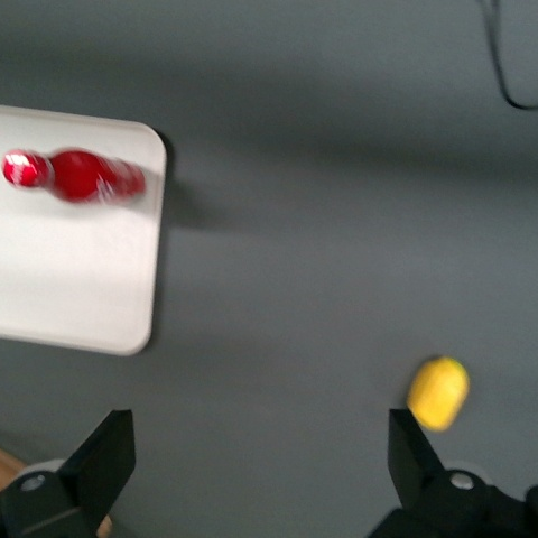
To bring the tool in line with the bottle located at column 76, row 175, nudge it left.
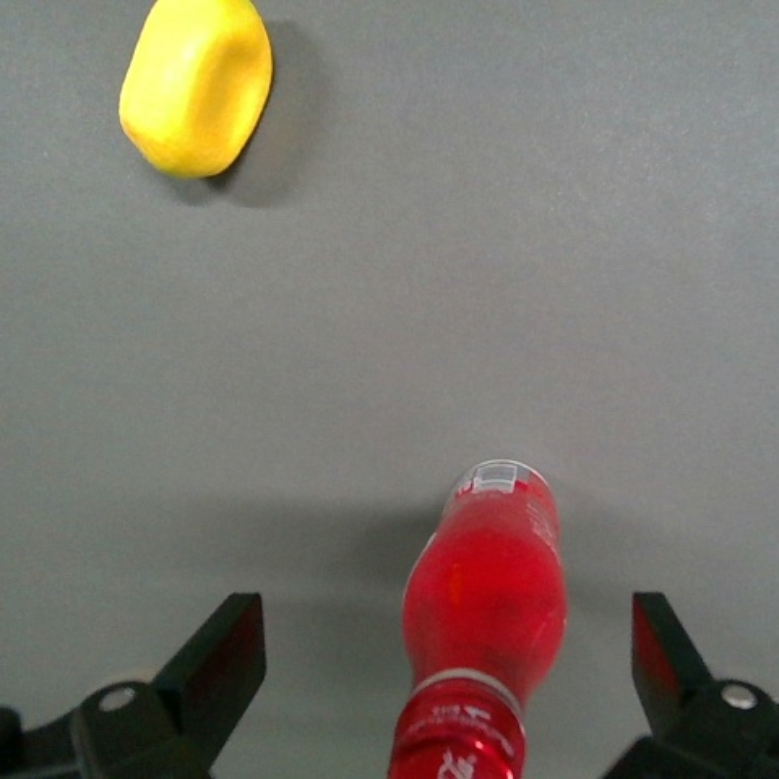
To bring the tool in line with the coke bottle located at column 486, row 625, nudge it right.
